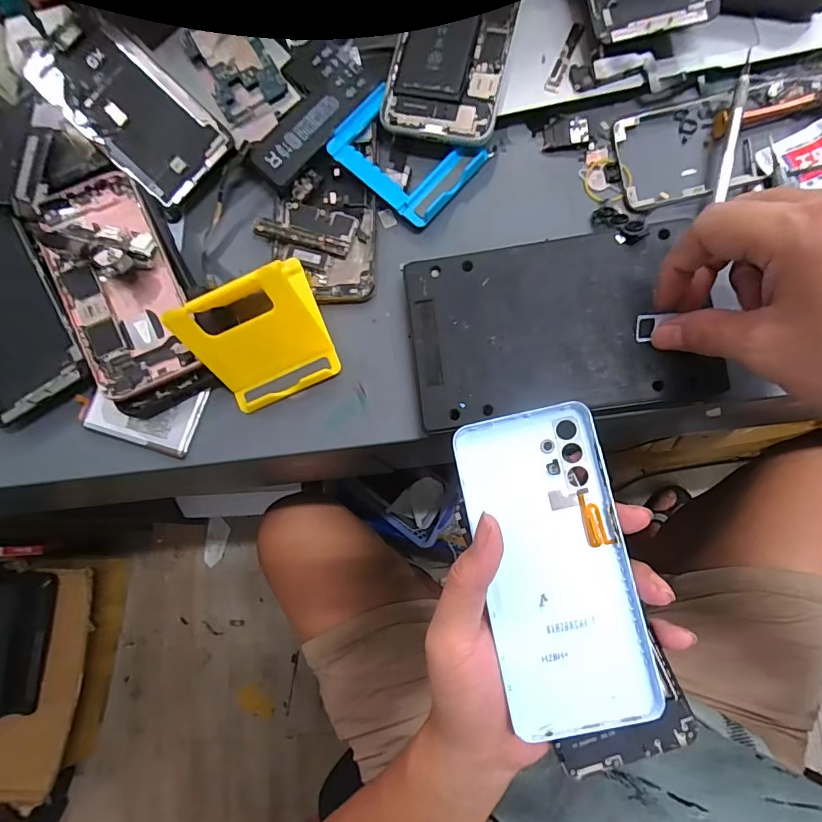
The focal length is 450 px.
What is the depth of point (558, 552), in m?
0.235
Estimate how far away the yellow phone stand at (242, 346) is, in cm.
26.3
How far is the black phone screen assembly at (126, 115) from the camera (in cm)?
29.4
